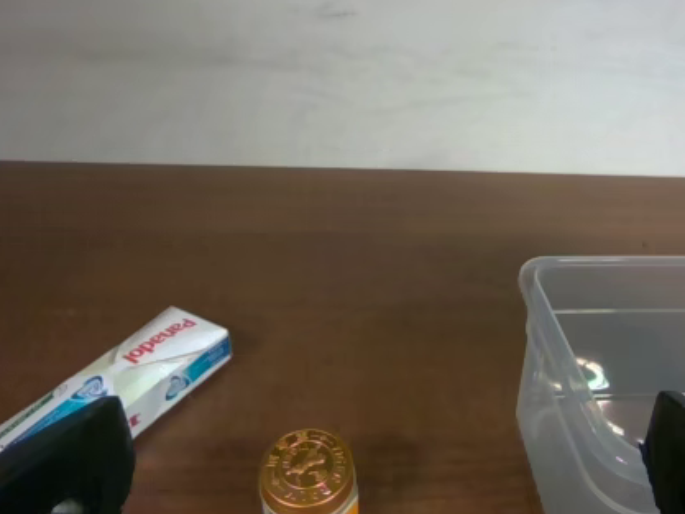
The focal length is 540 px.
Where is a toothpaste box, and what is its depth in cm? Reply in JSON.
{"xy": [171, 355], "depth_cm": 31.1}
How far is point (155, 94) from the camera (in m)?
0.598
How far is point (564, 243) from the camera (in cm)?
50.7
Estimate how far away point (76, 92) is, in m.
0.594
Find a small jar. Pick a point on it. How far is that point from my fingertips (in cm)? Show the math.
Where the fingertips would meet: pixel (390, 423), depth ~ 9.5 cm
Small jar: pixel (306, 478), depth ~ 22.0 cm
Ahead = object depth - fingertip depth = 22.0 - 9.5 = 12.5 cm
Right of the fingertips ~ -3.6 cm
Down from the fingertips ~ 6.7 cm
Distance = sqrt(ahead**2 + right**2 + down**2) = sqrt(12.5**2 + (-3.6)**2 + 6.7**2) = 14.6 cm
